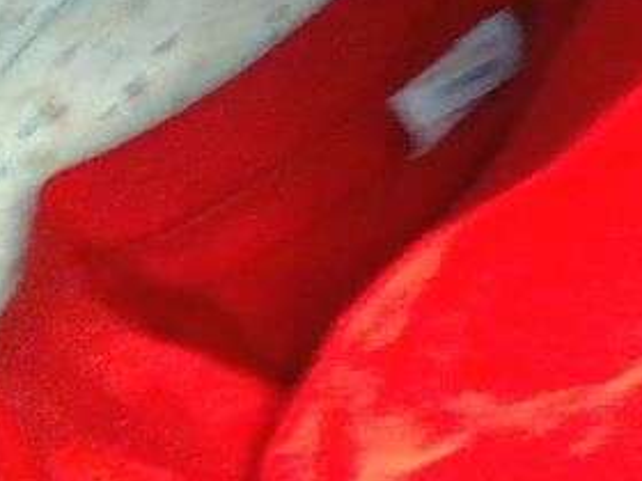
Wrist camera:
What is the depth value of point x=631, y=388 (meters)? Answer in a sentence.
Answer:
Point x=631, y=388 has a depth from the camera of 0.173m.
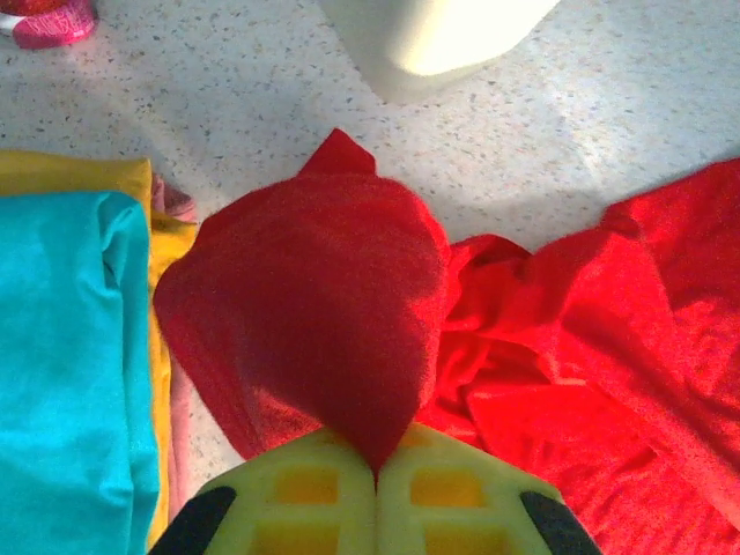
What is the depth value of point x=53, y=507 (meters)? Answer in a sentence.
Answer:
Point x=53, y=507 has a depth from the camera of 0.187m.
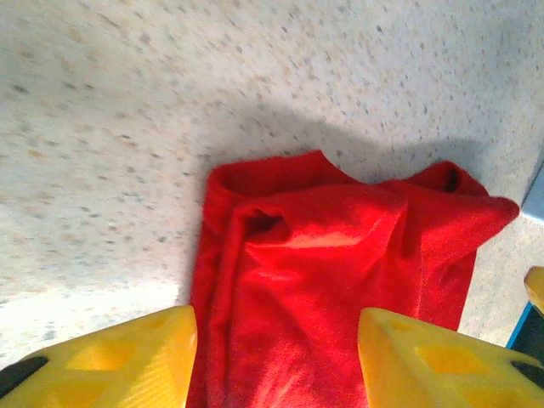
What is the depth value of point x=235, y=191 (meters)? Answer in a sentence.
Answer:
Point x=235, y=191 has a depth from the camera of 0.158m.
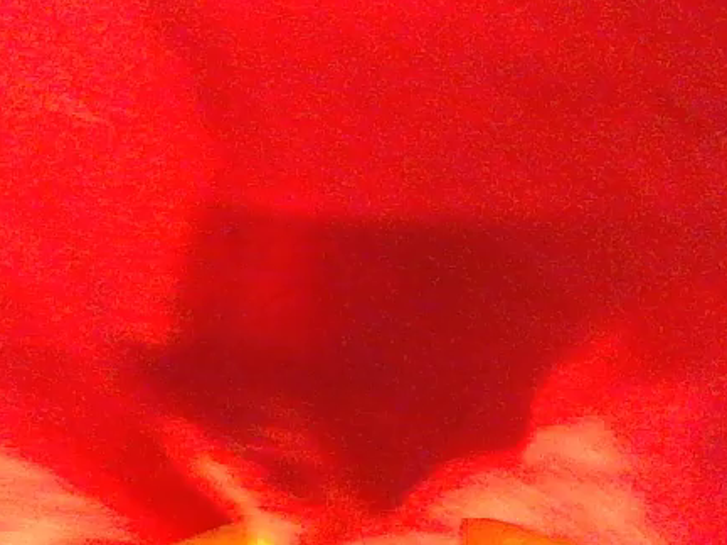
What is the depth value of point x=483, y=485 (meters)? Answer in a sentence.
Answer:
Point x=483, y=485 has a depth from the camera of 0.095m.
